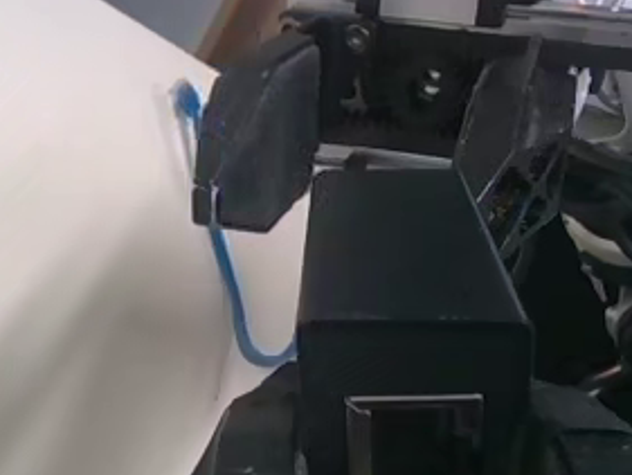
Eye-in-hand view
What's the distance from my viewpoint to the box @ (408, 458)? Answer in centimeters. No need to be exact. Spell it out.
eight centimetres

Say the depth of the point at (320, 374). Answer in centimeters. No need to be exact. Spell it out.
eight centimetres

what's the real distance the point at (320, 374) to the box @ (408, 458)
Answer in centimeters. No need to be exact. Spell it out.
one centimetre

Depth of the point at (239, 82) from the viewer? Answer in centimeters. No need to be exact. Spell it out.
seventeen centimetres

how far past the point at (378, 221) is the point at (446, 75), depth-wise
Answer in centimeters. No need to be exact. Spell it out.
eight centimetres

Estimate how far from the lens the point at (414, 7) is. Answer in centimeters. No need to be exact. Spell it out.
eighteen centimetres

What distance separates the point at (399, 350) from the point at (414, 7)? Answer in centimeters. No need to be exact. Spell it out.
twelve centimetres

